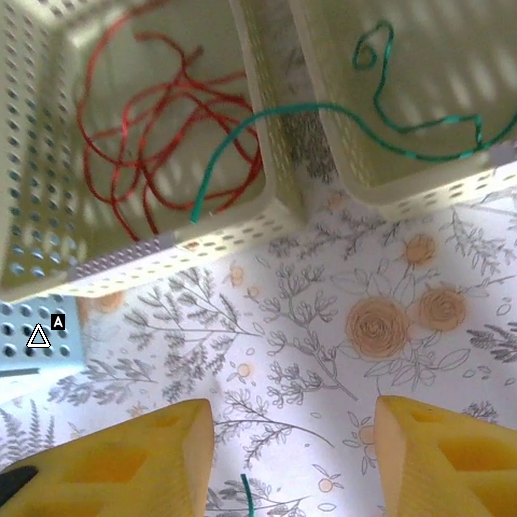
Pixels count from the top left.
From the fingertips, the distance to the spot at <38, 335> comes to 28.1 centimetres.
